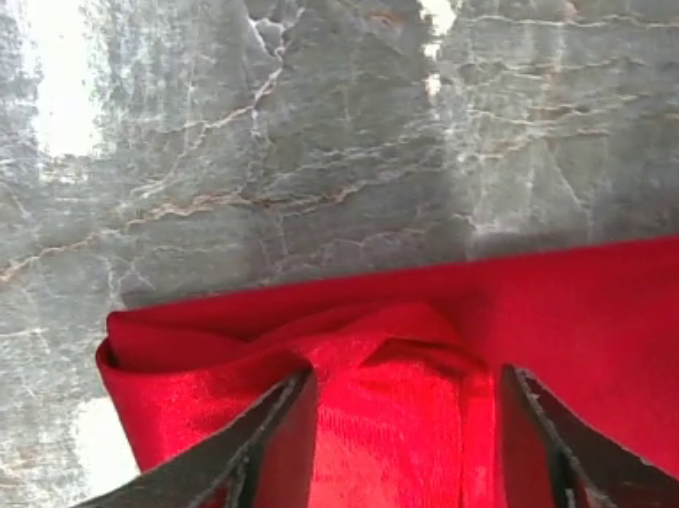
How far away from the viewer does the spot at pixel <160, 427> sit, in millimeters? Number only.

149

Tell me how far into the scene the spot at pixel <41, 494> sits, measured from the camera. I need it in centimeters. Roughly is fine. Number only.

18

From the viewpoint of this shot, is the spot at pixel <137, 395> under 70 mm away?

Nope

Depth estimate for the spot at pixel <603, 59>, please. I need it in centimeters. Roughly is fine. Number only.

14

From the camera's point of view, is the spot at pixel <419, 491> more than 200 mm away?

Nope

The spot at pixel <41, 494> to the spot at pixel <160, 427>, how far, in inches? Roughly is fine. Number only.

2

